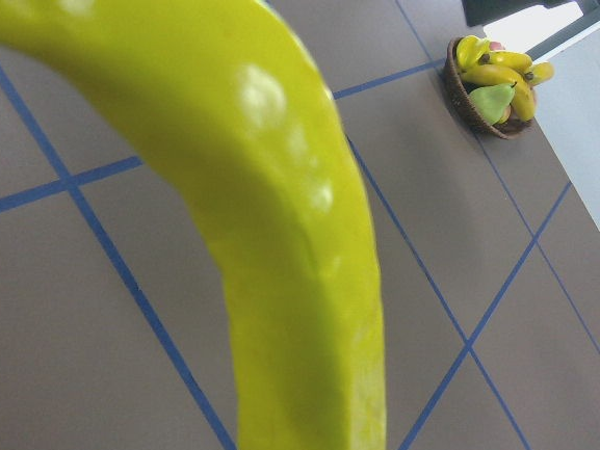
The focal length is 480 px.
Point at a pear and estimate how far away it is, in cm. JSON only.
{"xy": [492, 99], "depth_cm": 90.0}
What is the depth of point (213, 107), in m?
0.10
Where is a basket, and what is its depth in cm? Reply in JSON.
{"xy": [511, 129], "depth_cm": 98.9}
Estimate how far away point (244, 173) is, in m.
0.10
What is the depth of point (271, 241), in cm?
11.0
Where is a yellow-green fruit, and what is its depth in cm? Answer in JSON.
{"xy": [520, 61], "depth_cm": 93.1}
